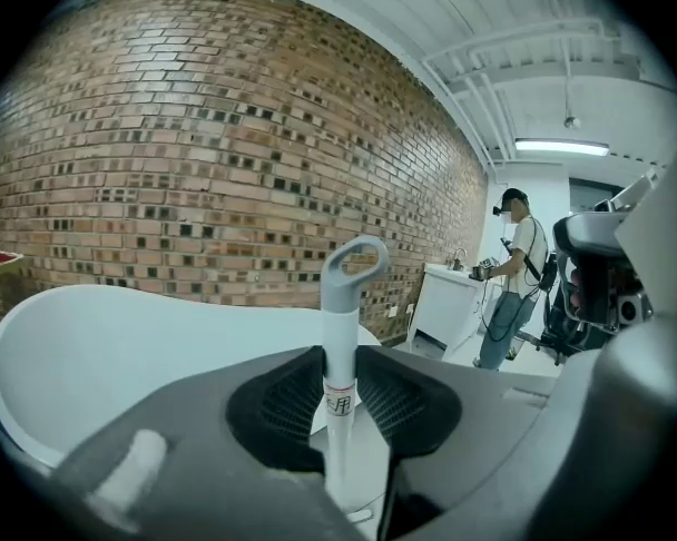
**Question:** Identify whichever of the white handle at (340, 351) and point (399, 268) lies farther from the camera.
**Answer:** point (399, 268)

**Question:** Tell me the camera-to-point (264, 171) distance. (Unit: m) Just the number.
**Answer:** 0.583

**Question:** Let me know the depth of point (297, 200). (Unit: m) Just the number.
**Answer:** 0.691

